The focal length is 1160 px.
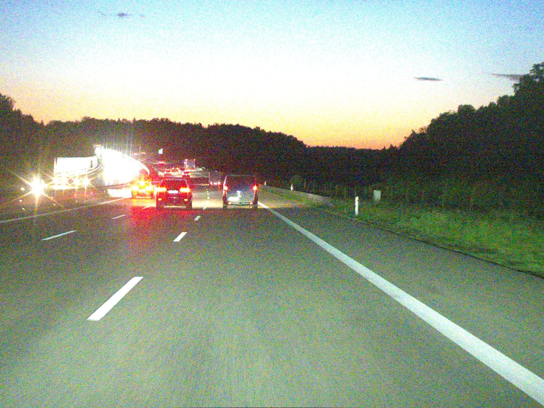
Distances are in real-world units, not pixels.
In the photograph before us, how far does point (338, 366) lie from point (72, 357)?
237 cm

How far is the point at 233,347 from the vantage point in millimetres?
11207

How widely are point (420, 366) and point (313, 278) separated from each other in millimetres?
9455

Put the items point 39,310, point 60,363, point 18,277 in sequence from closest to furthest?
1. point 60,363
2. point 39,310
3. point 18,277

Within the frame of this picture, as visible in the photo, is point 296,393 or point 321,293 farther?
point 321,293

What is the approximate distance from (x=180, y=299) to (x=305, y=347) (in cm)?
473

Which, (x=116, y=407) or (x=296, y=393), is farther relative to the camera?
(x=296, y=393)

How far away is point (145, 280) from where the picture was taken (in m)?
18.5

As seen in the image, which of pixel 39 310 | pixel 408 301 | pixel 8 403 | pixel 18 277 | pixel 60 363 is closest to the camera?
pixel 8 403

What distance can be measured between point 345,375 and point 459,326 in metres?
3.93

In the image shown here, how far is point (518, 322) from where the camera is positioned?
45.0ft

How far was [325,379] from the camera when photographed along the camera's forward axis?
9.48m

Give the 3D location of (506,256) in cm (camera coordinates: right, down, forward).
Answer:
(526, 117, 2626)

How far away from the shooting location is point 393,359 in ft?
34.8

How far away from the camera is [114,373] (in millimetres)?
9655

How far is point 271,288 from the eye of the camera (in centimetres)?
1744

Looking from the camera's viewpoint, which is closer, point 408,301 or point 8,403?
point 8,403

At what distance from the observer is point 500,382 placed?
30.7ft

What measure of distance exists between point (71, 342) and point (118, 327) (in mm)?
1274

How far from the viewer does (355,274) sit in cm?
2064

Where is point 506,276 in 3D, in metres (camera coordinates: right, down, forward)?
(4.12, 1.26, 20.55)

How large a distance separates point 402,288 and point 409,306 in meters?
2.76

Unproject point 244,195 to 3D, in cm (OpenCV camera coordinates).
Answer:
(-149, -47, 6354)
